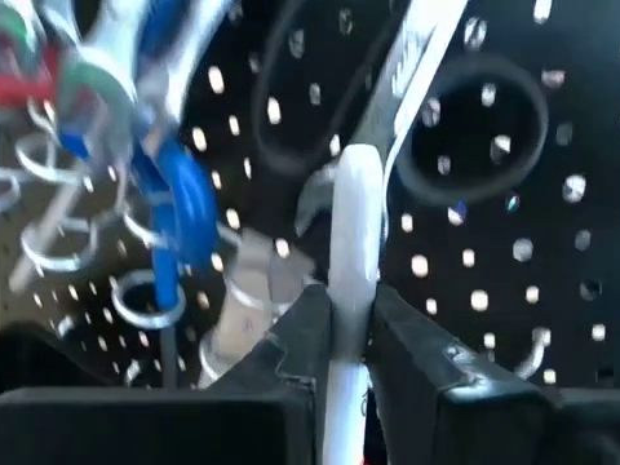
| camera range to the point at (398, 319) | 3.2 inches |
| camera range to the black scissors at pixel (317, 89) | 5.4 inches |
| the point at (463, 446) → the point at (136, 370) length | 9.9 inches |
| sensor-to-point at (377, 342) distance | 3.5 inches |
| closest between the point at (136, 370) and the point at (460, 362) | the point at (460, 362) |
| the point at (463, 446) distance from viewpoint | 2.0 inches |
